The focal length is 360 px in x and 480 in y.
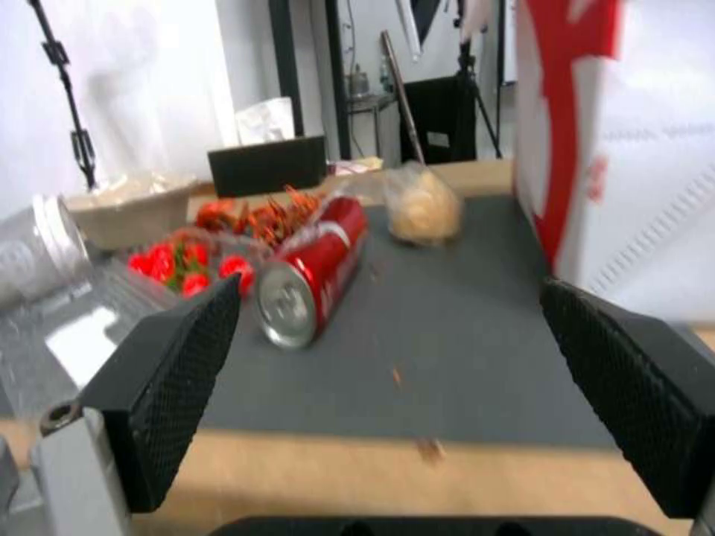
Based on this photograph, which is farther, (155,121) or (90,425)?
(155,121)

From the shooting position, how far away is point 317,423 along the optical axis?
0.694 ft

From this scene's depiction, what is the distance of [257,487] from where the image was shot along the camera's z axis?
0.182m

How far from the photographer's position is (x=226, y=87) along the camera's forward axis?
822 mm

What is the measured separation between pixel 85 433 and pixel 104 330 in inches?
12.79

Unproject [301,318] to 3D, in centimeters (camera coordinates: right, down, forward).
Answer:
(-4.3, 2.9, 27.3)

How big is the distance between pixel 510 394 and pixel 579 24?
0.583 feet

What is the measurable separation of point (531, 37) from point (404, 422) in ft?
0.862

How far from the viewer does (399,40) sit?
8.641 ft

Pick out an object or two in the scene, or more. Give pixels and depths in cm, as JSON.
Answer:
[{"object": "can", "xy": [313, 271], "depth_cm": 27.4}]

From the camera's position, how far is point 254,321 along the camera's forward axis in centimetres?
32.0

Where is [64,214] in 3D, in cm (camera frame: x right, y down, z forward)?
(-35.8, -4.9, 43.8)

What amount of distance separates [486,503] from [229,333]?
12.3 cm

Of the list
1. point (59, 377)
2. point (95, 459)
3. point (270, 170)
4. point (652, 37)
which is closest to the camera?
point (95, 459)

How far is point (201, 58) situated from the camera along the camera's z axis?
2.555ft

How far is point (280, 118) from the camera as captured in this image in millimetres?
764

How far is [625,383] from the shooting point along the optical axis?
0.085 metres

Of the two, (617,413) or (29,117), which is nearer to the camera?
(617,413)
